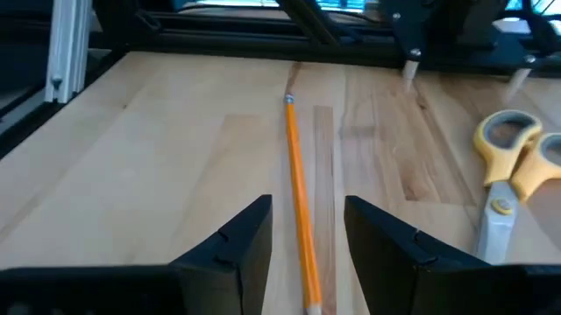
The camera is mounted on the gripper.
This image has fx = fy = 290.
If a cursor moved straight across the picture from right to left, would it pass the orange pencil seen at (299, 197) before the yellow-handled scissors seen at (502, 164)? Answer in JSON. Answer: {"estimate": "no"}
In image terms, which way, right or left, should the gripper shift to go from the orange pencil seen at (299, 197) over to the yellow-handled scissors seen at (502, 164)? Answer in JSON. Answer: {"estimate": "right"}
